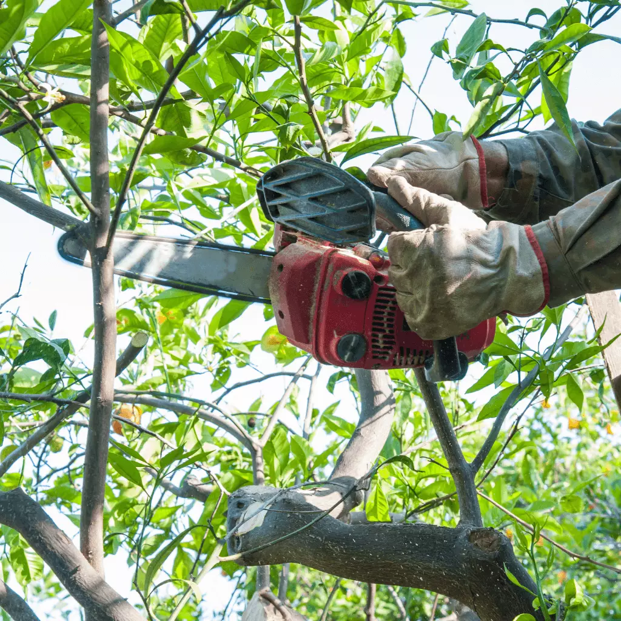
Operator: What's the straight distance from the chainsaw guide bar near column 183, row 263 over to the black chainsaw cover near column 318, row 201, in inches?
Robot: about 8.4 inches
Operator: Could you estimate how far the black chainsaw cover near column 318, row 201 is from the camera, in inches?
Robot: about 42.2 inches
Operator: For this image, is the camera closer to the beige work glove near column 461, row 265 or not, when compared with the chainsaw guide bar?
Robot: yes
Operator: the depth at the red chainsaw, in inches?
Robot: about 45.6 inches
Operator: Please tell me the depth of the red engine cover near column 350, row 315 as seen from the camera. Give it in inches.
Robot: about 45.4 inches
